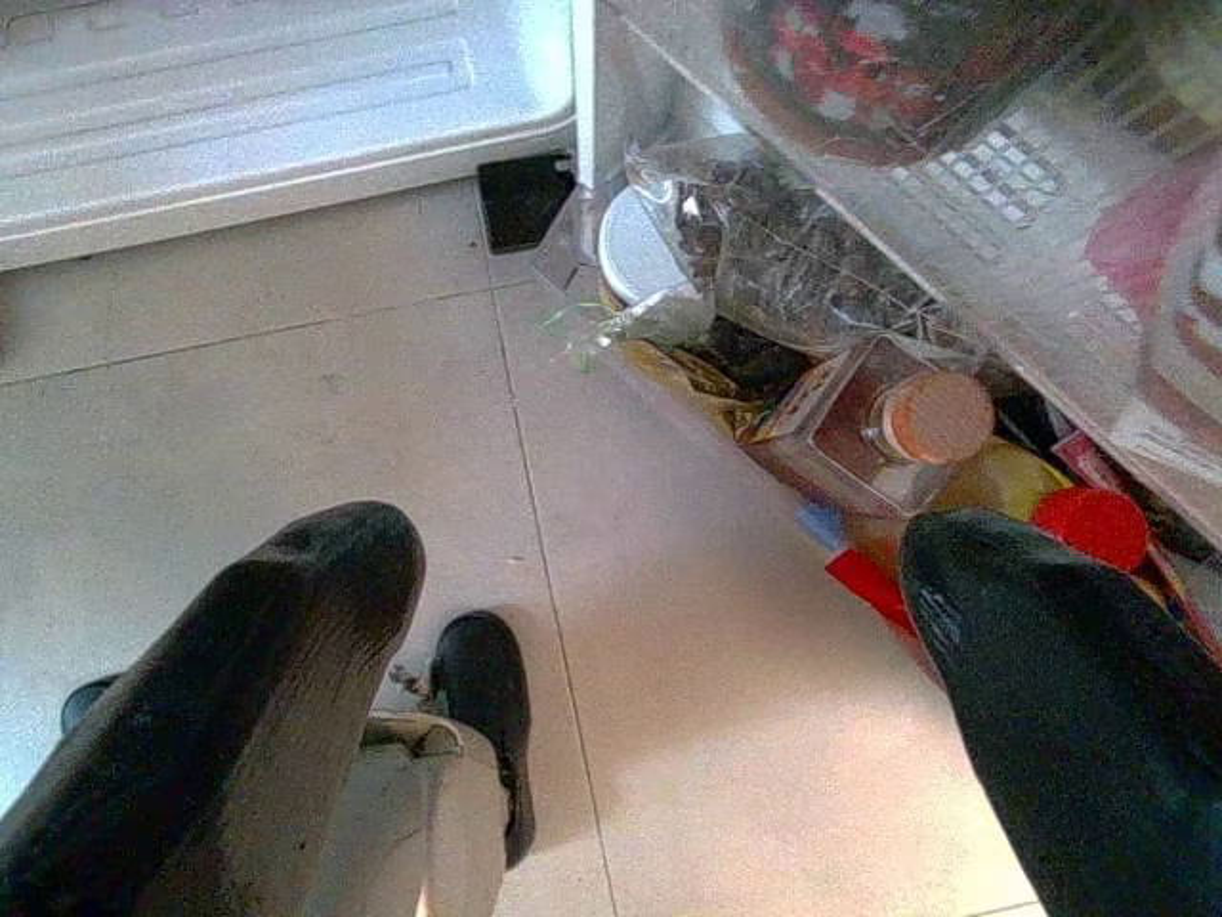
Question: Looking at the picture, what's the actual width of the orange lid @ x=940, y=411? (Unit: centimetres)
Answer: My estimate is 5.6 cm.

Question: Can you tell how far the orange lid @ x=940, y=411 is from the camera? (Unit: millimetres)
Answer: Estimated at 400 mm.

